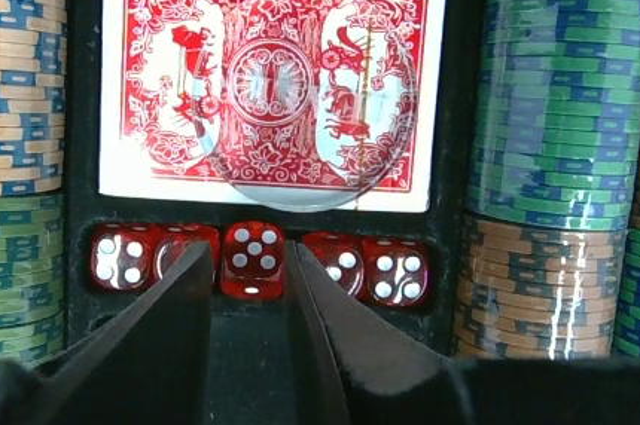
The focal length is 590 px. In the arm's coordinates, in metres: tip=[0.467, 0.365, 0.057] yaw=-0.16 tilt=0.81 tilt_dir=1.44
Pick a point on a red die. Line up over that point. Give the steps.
Red die: pixel (252, 250)
Going straight down, the gripper lands at: (248, 249)
Offset right in the picture ≈ 0.001 m
Offset up in the picture ≈ 0.000 m
Picture right, in the arm's axes = (cos(yaw), sin(yaw)) = (cos(-0.16), sin(-0.16)) = (0.987, -0.159)
Picture up, in the arm's axes = (-sin(yaw), cos(yaw)) = (0.159, 0.987)
Move = offset right × picture right + offset up × picture up = 0.001 × (0.987, -0.159) + 0.000 × (0.159, 0.987) = (0.001, 0.000) m
New position = tip + move = (0.467, 0.365) + (0.001, 0.000) = (0.468, 0.365) m
Distance to move = √(0.001² + 0.000²) = 0.001 m
Lined up before moving (within 0.02 m)? 0.001 < 0.02, so yes
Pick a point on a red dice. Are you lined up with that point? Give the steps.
Red dice: pixel (338, 253)
Going straight down, the gripper lands at: (248, 249)
Offset right in the picture ≈ 0.024 m
Offset up in the picture ≈ -0.001 m
Picture right, in the arm's axes = (cos(yaw), sin(yaw)) = (cos(-0.16), sin(-0.16)) = (0.987, -0.159)
Picture up, in the arm's axes = (-sin(yaw), cos(yaw)) = (0.159, 0.987)
Move = offset right × picture right + offset up × picture up = 0.024 × (0.987, -0.159) + (-0.001) × (0.159, 0.987) = (0.024, -0.005) m
New position = tip + move = (0.467, 0.365) + (0.024, -0.005) = (0.491, 0.360) m
Distance to move = √(0.024² + (-0.005)²) = 0.025 m
Lined up (within 0.02 m)? 0.025 ≥ 0.02, so no
